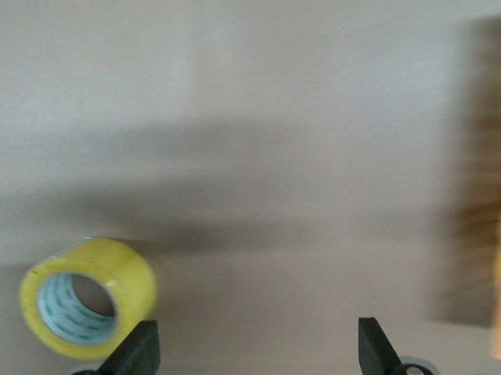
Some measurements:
Operator: Distance, please: fingertips to the tape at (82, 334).
Robot: 26 cm
